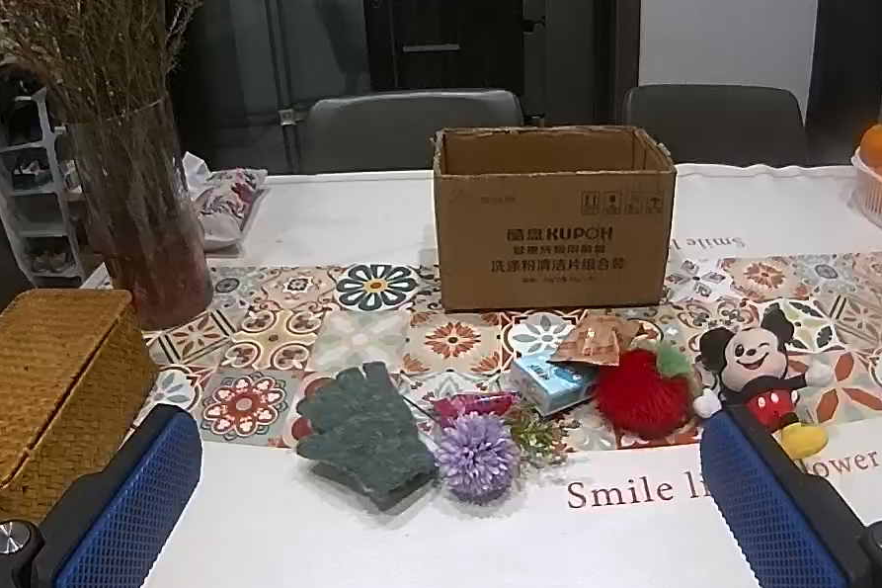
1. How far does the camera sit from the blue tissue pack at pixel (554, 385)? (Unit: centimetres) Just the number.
47.1
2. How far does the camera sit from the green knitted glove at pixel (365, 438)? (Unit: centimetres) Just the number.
42.4
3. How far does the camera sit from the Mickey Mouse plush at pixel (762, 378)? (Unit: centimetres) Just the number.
44.7
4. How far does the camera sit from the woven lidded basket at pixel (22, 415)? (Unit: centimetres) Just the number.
36.3
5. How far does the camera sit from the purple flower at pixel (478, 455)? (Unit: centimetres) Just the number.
39.8
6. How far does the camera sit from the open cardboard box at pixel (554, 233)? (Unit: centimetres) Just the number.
57.4
